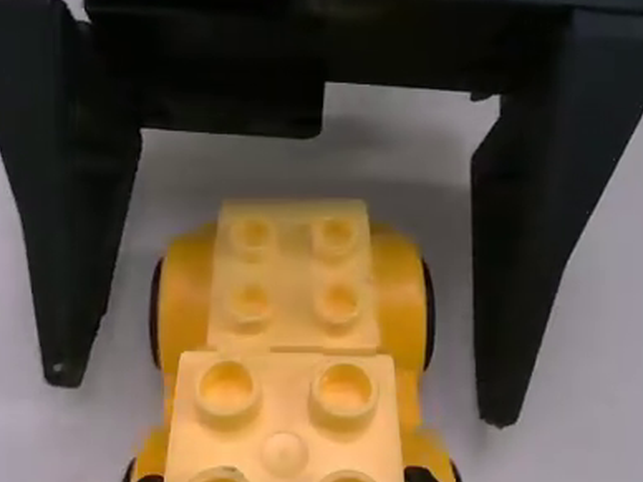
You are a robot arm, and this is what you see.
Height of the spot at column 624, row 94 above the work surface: 6.7 centimetres.
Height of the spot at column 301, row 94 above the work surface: 3.9 centimetres.
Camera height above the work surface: 14.1 centimetres.
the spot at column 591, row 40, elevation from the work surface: 7.4 centimetres.
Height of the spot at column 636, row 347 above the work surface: 0.0 centimetres.
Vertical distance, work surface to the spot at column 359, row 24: 6.7 centimetres.
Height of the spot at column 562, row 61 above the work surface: 7.0 centimetres.
